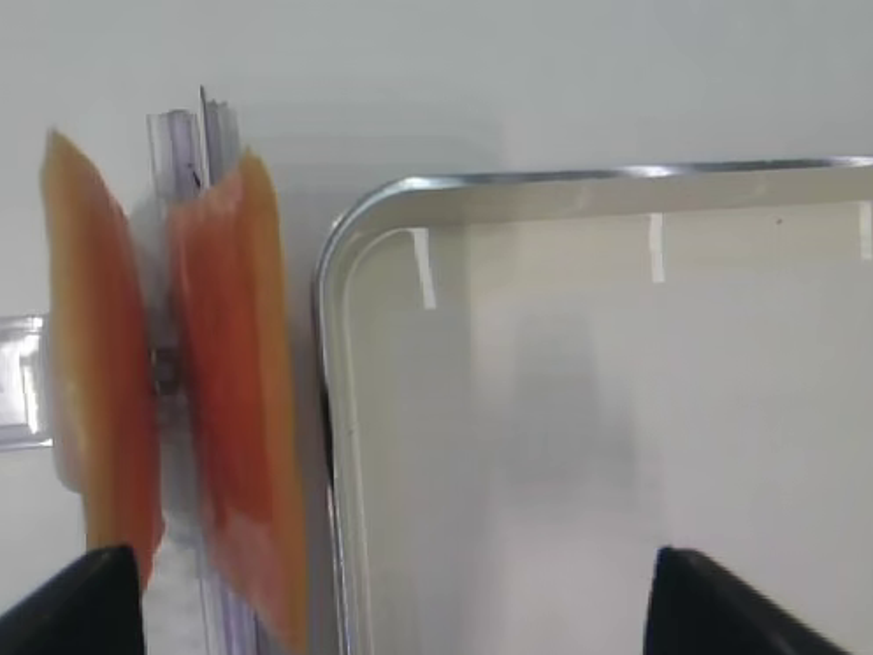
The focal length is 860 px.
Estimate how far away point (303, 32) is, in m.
0.235
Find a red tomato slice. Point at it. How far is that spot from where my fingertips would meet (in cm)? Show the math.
Where the fingertips would meet: pixel (395, 582), depth ≈ 12.1 cm
Red tomato slice: pixel (229, 267), depth ≈ 16.3 cm
Forward = object depth - fingertip depth = 16.3 - 12.1 = 4.2 cm
Right of the fingertips ≈ -3.1 cm
Down from the fingertips ≈ -5.0 cm
Distance = √(forward² + right² + down²) = √(4.2² + (-3.1)² + (-5.0)²) = 7.2 cm
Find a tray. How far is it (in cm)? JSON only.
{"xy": [587, 369], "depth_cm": 26.0}
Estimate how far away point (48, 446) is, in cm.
23.4
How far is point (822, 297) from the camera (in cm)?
27.1
